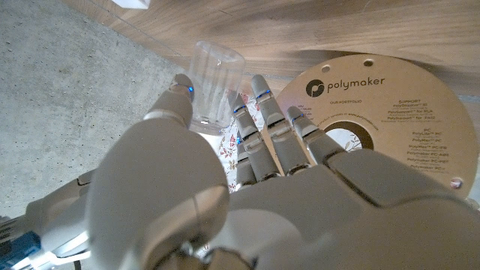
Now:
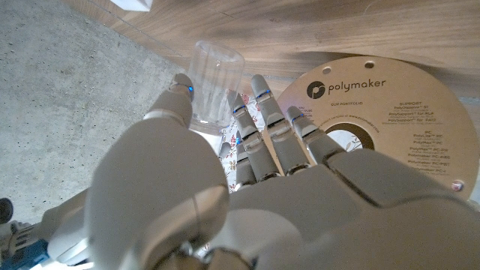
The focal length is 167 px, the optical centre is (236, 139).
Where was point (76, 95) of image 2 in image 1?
[75, 95]
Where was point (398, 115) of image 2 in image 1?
[397, 113]
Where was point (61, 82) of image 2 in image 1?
[59, 81]
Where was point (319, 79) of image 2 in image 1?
[318, 78]
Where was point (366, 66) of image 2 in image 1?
[365, 64]
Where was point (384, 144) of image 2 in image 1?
[383, 142]
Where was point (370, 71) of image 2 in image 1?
[369, 69]
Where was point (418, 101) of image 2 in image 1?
[417, 99]
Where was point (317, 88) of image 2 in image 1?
[316, 87]
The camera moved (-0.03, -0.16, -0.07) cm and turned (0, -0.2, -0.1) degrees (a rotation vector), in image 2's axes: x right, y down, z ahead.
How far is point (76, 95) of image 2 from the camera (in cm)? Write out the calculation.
Same point in image 1: (75, 95)
Lens distortion: small
With the camera's turn undone = (75, 95) rotated by (0, 0.2, 0.1) degrees = (76, 95)
Parallax in x = 76 - 76 = 0 px, too small to triangulate
Estimated depth ≈ 59.8 cm
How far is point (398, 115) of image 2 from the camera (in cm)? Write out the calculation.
Same point in image 1: (397, 113)
Lens distortion: small
With the camera's turn undone = (397, 113) rotated by (0, 0.2, 0.1) degrees = (398, 113)
Parallax in y = 113 - 115 = -2 px, too small to triangulate
Estimated depth ≈ 17.0 cm
